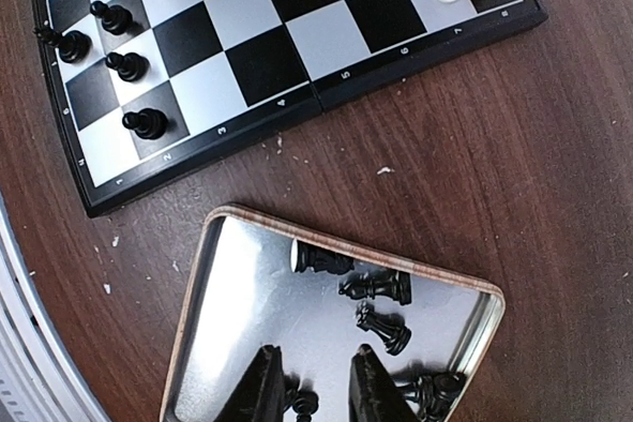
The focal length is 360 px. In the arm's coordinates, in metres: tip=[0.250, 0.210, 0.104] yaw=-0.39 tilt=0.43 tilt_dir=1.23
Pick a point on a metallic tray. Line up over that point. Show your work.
Metallic tray: at (247, 302)
Spot straight below the gripper: (319, 272)
Gap right in the image ≈ -0.039 m
Gap up in the image ≈ -0.018 m
Image right, in the arm's axes = (cos(yaw), sin(yaw)) = (cos(-0.39), sin(-0.39)) = (0.925, -0.380)
Image up, in the arm's axes = (-sin(yaw), cos(yaw)) = (0.380, 0.925)
Move = gap right · image right + gap up · image up = -0.039 · (0.925, -0.380) + (-0.018) · (0.380, 0.925) = (-0.043, -0.002) m
Target = tip + move = (0.250, 0.210) + (-0.043, -0.002) = (0.207, 0.208) m
Length of the move = √((-0.043)² + (-0.002)²) = 0.043 m
Lined up before moving (within 0.02 m)? 0.043 ≥ 0.02, so no
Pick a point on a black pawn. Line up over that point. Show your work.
Black pawn: at (148, 124)
Spot straight below the gripper: (319, 272)
Gap right in the image ≈ -0.080 m
Gap up in the image ≈ 0.076 m
Image right, in the arm's axes = (cos(yaw), sin(yaw)) = (cos(-0.39), sin(-0.39)) = (0.925, -0.380)
Image up, in the arm's axes = (-sin(yaw), cos(yaw)) = (0.380, 0.925)
Move = gap right · image right + gap up · image up = -0.080 · (0.925, -0.380) + 0.076 · (0.380, 0.925) = (-0.045, 0.101) m
Target = tip + move = (0.250, 0.210) + (-0.045, 0.101) = (0.205, 0.311) m
Length of the move = √((-0.045)² + 0.101²) = 0.111 m
Lined up before moving (within 0.02 m)? 0.111 ≥ 0.02, so no
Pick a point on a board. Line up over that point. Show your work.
Board: at (281, 15)
Spot straight below the gripper: (319, 272)
Gap right in the image ≈ -0.015 m
Gap up in the image ≈ 0.129 m
Image right, in the arm's axes = (cos(yaw), sin(yaw)) = (cos(-0.39), sin(-0.39)) = (0.925, -0.380)
Image up, in the arm's axes = (-sin(yaw), cos(yaw)) = (0.380, 0.925)
Move = gap right · image right + gap up · image up = -0.015 · (0.925, -0.380) + 0.129 · (0.380, 0.925) = (0.035, 0.125) m
Target = tip + move = (0.250, 0.210) + (0.035, 0.125) = (0.285, 0.335) m
Length of the move = √(0.035² + 0.125²) = 0.130 m
Lined up before moving (within 0.02 m)? 0.130 ≥ 0.02, so no
